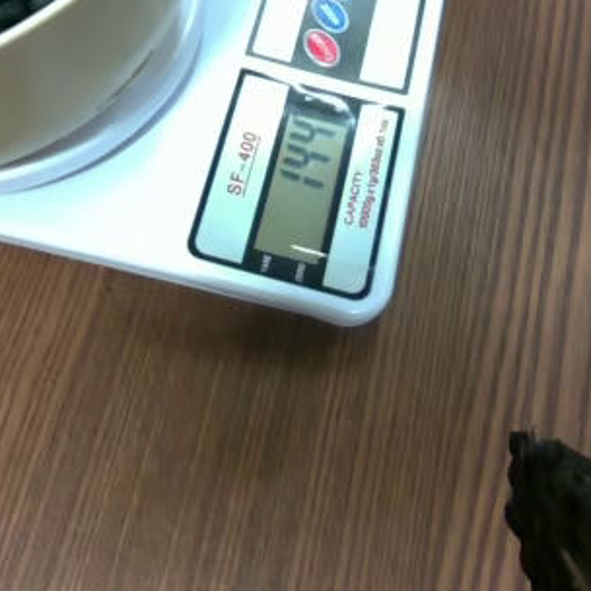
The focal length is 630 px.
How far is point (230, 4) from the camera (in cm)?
22.0
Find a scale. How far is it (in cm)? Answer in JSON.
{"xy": [224, 189], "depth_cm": 19.7}
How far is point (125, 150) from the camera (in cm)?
20.2
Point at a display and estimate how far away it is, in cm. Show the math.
Position in the image: (315, 135)
Edge pixels: (270, 178), (335, 192)
Span in pixels = √((335 − 270)² + (192 − 178)²) = 66 px
Actual span ≈ 2.1 cm
Depth = focal length × actual span / span in pixels = 630 × 2.1 / 66 = 20.0 cm
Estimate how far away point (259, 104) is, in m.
0.207
